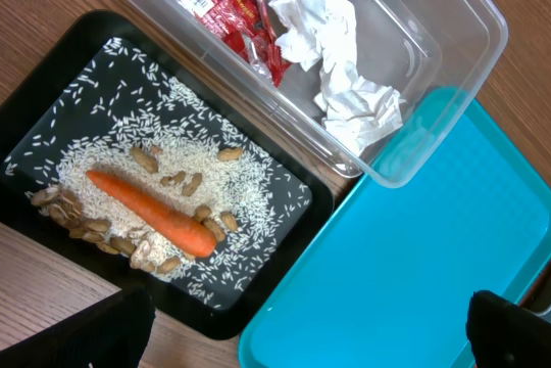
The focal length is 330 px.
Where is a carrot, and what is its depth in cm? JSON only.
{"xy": [184, 231], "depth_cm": 30.7}
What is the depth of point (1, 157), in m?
0.280
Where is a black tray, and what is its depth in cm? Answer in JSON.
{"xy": [100, 26], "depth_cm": 28.2}
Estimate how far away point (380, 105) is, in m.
0.325
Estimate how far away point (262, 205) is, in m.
0.353
